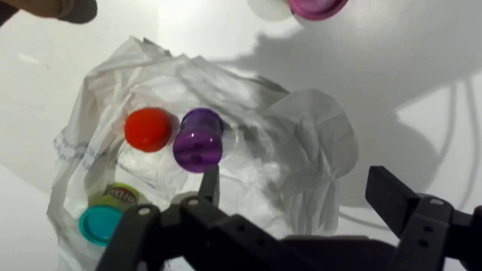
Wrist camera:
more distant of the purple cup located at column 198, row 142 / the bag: The bag
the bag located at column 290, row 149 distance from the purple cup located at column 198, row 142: 4 inches
